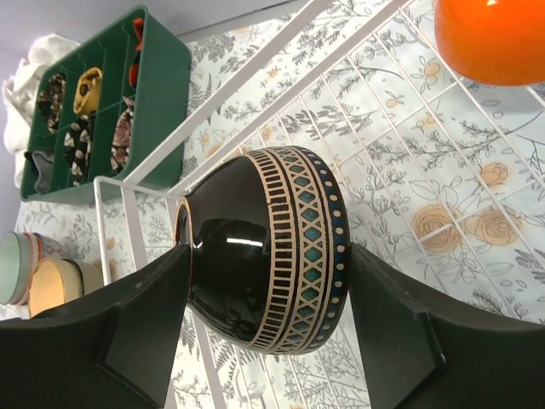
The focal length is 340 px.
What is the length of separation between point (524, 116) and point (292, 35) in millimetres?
183

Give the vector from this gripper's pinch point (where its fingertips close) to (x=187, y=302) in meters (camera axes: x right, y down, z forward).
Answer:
(-0.038, 0.024, 0.005)

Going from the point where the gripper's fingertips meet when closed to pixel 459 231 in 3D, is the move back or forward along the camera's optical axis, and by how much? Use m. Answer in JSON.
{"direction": "forward", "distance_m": 0.106}

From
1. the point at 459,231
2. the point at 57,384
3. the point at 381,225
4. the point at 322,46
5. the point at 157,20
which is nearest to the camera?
the point at 57,384

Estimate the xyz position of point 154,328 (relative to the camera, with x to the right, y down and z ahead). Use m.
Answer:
(-0.036, 0.037, 0.102)

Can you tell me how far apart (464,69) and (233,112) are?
0.862ft

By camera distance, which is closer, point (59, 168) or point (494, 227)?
point (494, 227)

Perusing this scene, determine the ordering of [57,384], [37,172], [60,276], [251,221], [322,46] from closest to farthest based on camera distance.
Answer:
[57,384] < [251,221] < [322,46] < [60,276] < [37,172]

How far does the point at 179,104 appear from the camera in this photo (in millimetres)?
452

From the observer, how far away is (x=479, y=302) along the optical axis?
0.240 m

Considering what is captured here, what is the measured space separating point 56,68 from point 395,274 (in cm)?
66.3

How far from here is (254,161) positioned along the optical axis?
0.503 ft

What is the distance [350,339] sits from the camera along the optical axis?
287 mm

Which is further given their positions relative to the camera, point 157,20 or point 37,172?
point 37,172

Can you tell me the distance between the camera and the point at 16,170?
28.51 inches

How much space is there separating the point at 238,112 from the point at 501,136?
0.277 metres

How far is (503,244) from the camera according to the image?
0.238 metres

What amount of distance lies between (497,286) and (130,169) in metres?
0.366

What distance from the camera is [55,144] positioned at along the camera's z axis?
53.3 centimetres

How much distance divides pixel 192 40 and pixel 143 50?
127 millimetres

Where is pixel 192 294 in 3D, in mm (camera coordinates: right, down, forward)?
(-36, 38, 149)

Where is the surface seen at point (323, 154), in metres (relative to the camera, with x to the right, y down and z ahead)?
(0.050, -0.053, 0.334)

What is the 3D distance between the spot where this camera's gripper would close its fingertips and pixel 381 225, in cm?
16.9

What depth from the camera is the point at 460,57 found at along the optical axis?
0.217 meters

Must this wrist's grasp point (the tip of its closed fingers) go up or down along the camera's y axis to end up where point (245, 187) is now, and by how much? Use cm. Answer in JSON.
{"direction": "up", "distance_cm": 2.8}

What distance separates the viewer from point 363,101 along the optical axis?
0.319 metres

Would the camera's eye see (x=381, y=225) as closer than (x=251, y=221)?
No
